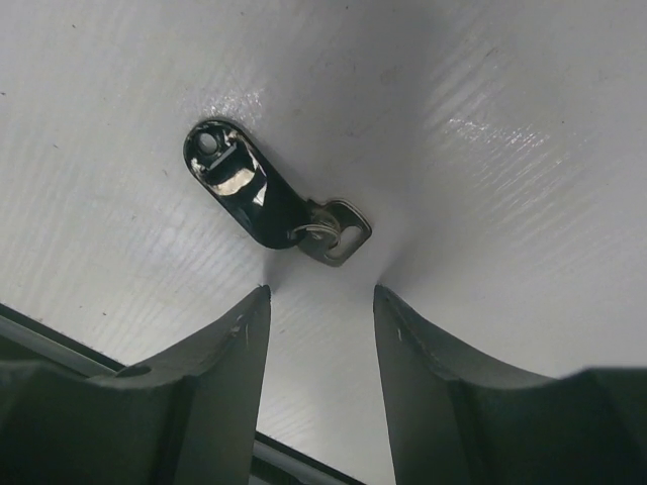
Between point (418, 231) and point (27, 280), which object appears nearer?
point (418, 231)

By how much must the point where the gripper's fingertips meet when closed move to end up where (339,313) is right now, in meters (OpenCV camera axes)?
(0.007, 0.009, 0.008)

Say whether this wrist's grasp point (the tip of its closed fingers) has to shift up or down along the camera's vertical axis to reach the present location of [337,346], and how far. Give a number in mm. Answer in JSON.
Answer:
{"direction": "down", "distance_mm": 24}

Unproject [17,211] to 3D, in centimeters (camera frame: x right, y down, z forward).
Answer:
(-10.9, -1.3, 13.9)

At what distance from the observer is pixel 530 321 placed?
153 mm

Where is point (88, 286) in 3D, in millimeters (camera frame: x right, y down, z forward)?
(-95, 16, 158)

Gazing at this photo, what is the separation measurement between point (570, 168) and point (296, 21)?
0.295 feet

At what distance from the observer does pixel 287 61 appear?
10.6cm

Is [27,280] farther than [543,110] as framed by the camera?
Yes

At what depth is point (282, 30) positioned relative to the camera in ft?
0.335

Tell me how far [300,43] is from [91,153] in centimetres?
7.5

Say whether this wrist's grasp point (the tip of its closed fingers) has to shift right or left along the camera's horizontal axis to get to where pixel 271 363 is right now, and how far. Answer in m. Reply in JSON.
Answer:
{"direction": "left", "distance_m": 0.023}

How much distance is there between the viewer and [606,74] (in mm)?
103

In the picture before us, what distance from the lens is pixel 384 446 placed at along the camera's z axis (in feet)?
0.695

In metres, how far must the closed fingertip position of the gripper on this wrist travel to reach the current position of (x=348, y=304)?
0.012

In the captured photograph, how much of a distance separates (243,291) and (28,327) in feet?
0.343

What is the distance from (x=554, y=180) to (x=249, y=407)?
0.368 feet

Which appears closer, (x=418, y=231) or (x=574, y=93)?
(x=574, y=93)

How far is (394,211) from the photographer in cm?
13.0

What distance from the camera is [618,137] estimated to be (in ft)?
0.366

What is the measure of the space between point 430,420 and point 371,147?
77mm

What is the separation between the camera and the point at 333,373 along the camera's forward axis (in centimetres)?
17.9

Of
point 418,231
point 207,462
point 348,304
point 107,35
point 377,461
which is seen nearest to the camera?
point 207,462

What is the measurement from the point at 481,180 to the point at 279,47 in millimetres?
71

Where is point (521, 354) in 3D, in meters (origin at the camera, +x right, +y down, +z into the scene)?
(0.082, 0.044, 0.164)

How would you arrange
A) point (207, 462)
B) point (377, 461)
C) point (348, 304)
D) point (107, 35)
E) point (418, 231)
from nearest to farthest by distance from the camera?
point (207, 462)
point (107, 35)
point (418, 231)
point (348, 304)
point (377, 461)

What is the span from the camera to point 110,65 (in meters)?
0.109
